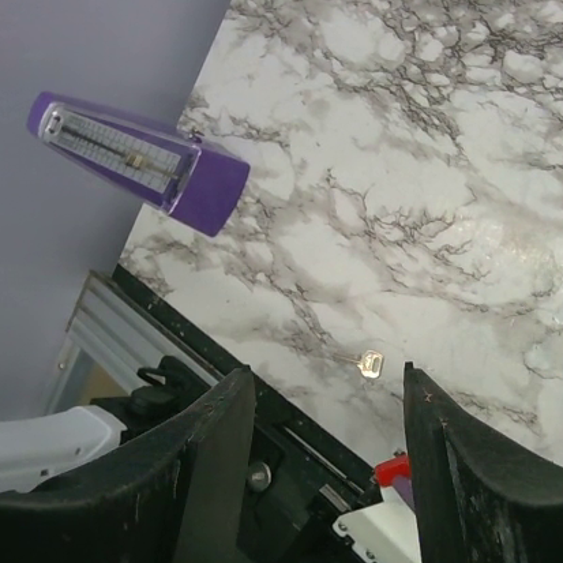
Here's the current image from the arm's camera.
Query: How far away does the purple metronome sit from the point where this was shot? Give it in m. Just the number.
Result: 0.546
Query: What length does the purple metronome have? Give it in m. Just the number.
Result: 0.208
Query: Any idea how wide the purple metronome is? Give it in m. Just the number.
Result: 0.070
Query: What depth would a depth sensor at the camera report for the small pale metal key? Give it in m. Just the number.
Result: 0.493
